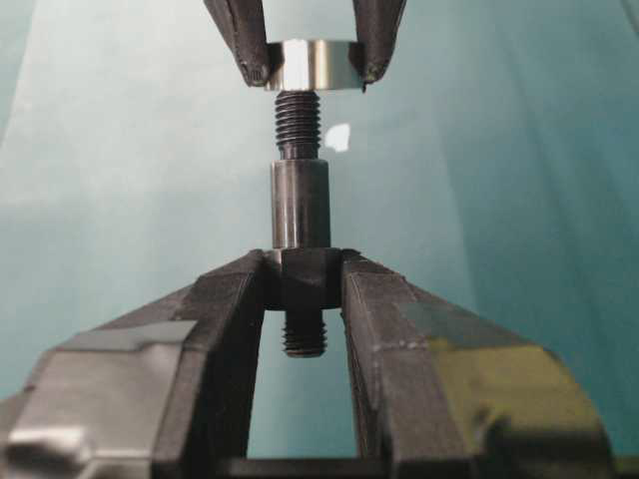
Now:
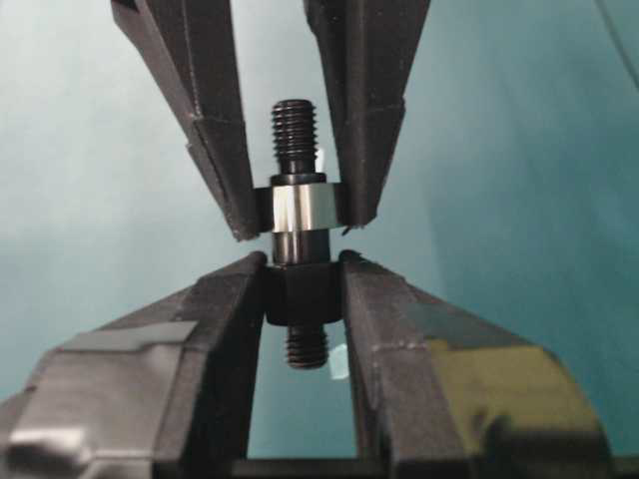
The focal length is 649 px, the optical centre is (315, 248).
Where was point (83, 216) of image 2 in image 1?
[115, 186]
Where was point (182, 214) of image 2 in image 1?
[210, 185]
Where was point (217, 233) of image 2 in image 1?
[244, 202]
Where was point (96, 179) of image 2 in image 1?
[128, 152]
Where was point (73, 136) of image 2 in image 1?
[107, 112]
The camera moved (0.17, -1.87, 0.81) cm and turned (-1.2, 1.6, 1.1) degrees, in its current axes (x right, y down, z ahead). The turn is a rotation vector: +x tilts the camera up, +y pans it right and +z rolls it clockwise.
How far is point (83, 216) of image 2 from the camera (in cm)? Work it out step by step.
Same point in image 1: (115, 186)
Lens distortion: small
Without the rotation = (115, 186) rotated by (1.2, -1.6, -1.1) degrees = (93, 176)
Disparity in y = 176 − 216 = -40 px
Pixels from centre = 176 − 248 = -72 px
Depth = (focal length × move down − pixels from centre × move ahead) ÷ disparity = (649 × (-1.87) − (-72) × 0.81) ÷ (-40) = (-1213.63 − (-58.32)) ÷ (-40) = -1155.31 ÷ (-40) = 28.9 cm
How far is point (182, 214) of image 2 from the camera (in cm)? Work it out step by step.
Same point in image 1: (210, 185)
Lens distortion: small
Without the rotation = (210, 185) rotated by (1.2, -1.6, -1.1) degrees = (190, 173)
Disparity in y = 173 − 214 = -41 px
Pixels from centre = 173 − 248 = -75 px
Depth = (focal length × move down − pixels from centre × move ahead) ÷ disparity = (649 × (-1.87) − (-75) × 0.81) ÷ (-41) = (-1213.63 − (-60.75)) ÷ (-41) = -1152.88 ÷ (-41) = 28.1 cm
